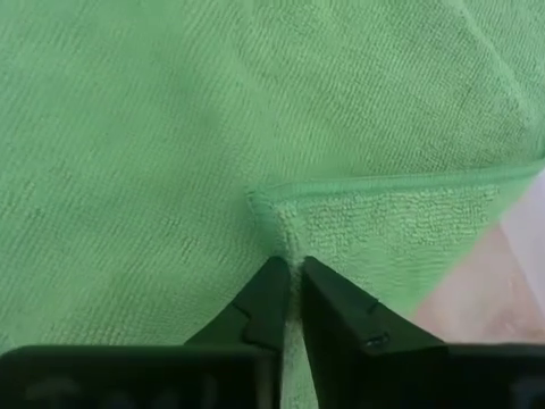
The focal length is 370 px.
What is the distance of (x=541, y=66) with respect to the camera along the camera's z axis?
0.178 m

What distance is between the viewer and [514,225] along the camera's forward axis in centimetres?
18.2

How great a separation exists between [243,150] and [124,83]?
4.4cm

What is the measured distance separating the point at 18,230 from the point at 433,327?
0.162 m

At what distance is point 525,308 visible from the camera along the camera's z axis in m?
0.186

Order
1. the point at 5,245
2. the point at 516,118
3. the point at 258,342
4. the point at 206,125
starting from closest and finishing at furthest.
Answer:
the point at 258,342 < the point at 5,245 < the point at 206,125 < the point at 516,118

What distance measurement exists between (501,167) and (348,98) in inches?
3.20

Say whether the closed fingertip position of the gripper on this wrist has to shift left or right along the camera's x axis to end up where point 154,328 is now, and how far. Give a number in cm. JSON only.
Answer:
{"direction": "left", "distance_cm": 4.3}

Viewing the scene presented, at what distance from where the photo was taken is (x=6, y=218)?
0.328 feet

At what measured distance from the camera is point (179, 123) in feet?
0.396

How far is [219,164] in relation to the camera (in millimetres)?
124

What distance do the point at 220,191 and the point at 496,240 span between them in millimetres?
136

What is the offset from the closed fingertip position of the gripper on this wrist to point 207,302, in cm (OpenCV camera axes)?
(-2.7, 1.3, 1.1)

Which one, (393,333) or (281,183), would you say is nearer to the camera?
(393,333)

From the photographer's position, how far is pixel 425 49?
0.505 ft

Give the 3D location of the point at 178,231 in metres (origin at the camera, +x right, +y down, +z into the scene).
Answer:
(-0.031, 0.009, 0.119)

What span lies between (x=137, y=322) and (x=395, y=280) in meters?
0.097

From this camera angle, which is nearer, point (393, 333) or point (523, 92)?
point (393, 333)

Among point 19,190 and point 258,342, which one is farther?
point 19,190

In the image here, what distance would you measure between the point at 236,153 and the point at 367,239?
58mm

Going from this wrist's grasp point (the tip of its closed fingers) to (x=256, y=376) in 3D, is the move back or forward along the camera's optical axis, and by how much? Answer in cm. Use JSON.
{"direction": "back", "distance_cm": 7.4}

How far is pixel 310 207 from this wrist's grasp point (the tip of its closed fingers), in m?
0.029

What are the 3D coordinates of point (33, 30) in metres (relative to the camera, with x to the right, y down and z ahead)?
(-0.072, -0.052, 0.106)

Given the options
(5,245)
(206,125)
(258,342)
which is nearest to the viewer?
(258,342)

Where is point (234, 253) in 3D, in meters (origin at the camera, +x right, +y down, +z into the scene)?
(-0.013, 0.017, 0.125)

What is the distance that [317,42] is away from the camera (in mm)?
138

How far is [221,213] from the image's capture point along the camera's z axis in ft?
0.410
